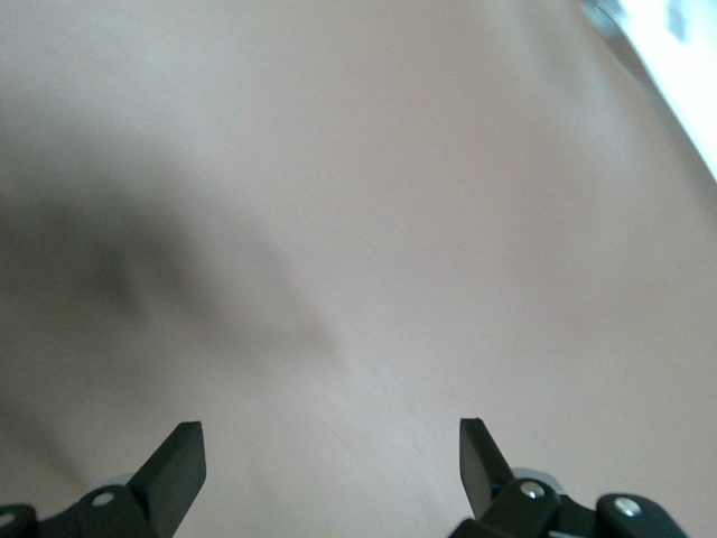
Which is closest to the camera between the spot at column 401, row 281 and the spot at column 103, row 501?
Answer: The spot at column 103, row 501 is closer to the camera.
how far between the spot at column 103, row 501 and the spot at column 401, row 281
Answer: 199 millimeters
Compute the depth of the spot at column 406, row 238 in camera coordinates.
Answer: Around 277 millimeters.
